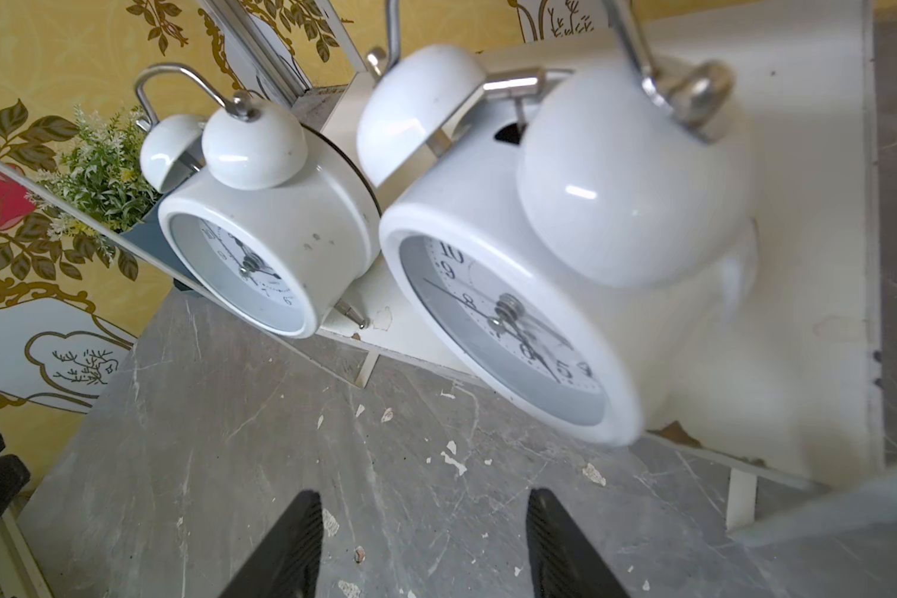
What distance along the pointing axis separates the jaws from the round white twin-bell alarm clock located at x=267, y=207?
Approx. 8.1 cm.

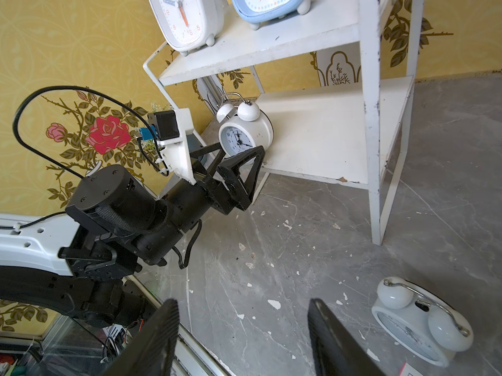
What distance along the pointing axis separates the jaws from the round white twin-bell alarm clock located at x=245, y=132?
Approx. 25.5 cm.

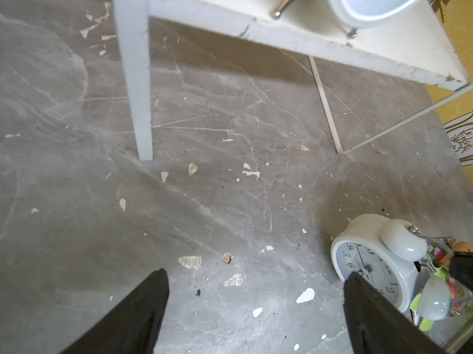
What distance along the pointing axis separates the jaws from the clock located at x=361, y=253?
Approx. 9.2 cm.

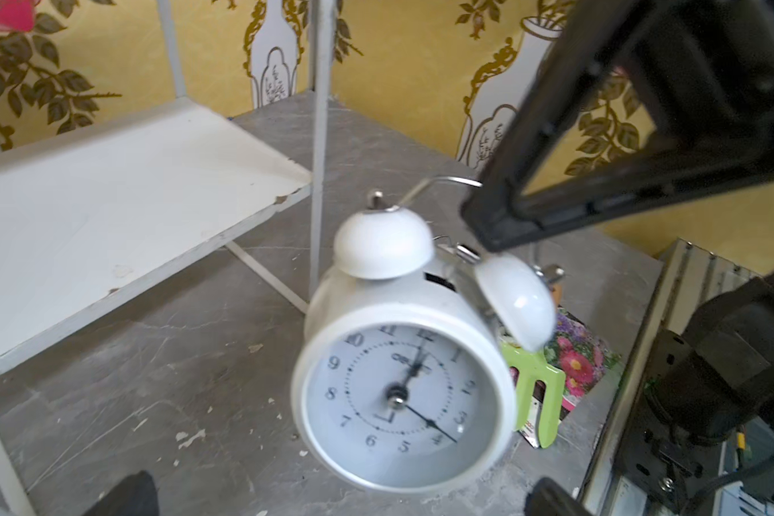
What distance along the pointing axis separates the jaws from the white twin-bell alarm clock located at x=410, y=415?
Approx. 4.3 cm.

